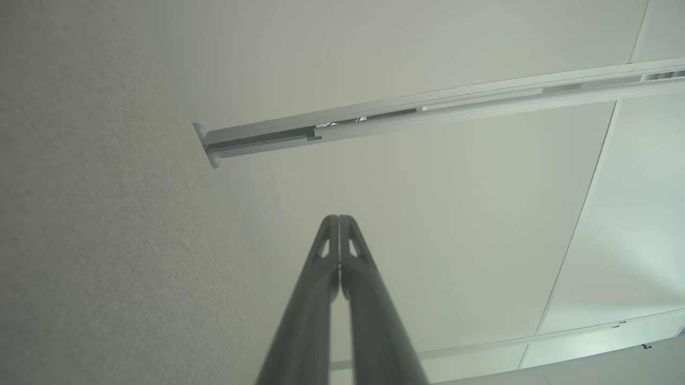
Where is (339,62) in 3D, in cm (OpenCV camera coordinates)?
(-1.0, -30.4, 56.0)

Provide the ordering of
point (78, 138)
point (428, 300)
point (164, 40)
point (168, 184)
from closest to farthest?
point (78, 138) → point (168, 184) → point (164, 40) → point (428, 300)

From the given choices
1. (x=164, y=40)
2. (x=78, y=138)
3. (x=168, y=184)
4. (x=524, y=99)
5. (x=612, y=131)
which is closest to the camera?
(x=78, y=138)

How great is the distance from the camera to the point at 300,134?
64.9 centimetres

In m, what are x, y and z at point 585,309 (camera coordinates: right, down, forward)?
(1.014, 0.447, 1.064)

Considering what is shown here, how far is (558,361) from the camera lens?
4.143 feet

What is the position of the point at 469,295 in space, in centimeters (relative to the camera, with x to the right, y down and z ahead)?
(46.7, 34.2, 97.5)

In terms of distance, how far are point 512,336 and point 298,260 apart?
1.005m

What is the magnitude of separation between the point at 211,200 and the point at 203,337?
161mm

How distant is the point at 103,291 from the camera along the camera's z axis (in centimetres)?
16.3

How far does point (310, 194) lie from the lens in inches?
28.71

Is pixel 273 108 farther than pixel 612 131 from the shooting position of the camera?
No

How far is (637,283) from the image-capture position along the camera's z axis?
101.7 centimetres

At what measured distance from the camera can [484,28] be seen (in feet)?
1.788

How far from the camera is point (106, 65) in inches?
7.75

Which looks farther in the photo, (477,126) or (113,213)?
(477,126)

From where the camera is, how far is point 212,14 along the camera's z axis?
1.639 feet

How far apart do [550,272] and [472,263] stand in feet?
1.079

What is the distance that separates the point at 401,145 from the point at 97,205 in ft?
2.014

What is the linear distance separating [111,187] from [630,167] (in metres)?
1.191

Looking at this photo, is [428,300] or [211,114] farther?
[428,300]

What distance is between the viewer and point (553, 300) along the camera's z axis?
1036 mm

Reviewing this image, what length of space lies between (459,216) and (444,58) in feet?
1.454
